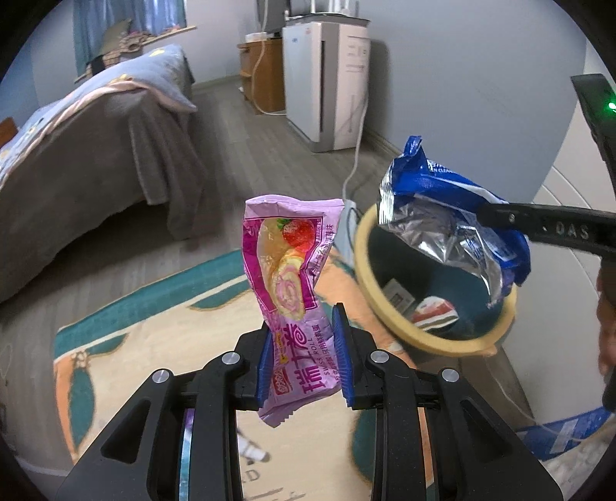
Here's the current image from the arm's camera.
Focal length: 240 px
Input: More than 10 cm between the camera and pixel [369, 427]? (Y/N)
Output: Y
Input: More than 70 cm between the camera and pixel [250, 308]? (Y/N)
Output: N
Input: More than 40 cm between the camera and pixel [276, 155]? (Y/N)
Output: Y
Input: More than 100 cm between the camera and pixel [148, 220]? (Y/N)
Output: N
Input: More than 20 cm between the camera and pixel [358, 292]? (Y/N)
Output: Y
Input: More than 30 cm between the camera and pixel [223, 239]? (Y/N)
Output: Y
